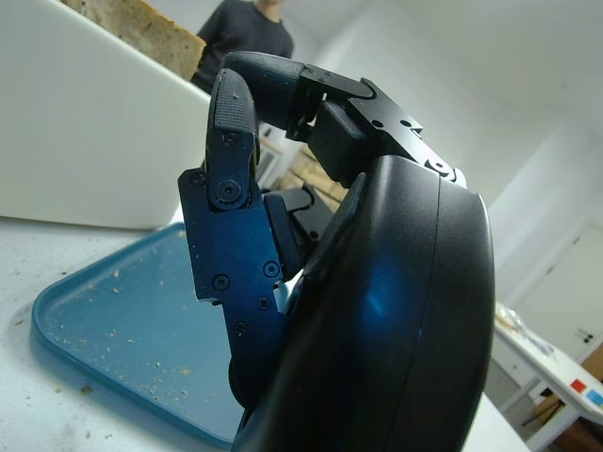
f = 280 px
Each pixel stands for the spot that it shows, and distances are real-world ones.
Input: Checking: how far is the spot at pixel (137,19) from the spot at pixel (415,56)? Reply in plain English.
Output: Estimated: 334.6 cm.
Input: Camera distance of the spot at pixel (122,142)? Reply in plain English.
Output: Somewhere near 24.7 cm.
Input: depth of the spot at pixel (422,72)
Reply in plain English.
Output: Looks like 292.3 cm.
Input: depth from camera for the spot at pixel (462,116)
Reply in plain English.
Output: The depth is 302.1 cm.
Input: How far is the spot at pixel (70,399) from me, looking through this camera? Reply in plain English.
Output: Roughly 14.6 cm from the viewpoint.
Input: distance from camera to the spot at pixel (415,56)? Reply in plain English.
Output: That's 288.6 cm.
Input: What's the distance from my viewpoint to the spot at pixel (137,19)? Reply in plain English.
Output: Around 25.5 cm.
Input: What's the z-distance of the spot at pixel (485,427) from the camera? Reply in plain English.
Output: It's about 41.3 cm away.
